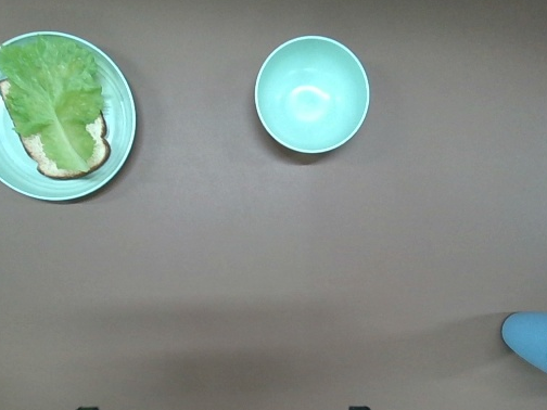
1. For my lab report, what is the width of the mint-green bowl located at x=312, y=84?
approximately 13.3 cm
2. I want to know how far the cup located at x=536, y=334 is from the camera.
approximately 51.2 cm
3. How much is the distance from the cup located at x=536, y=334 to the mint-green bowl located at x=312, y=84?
approximately 41.6 cm
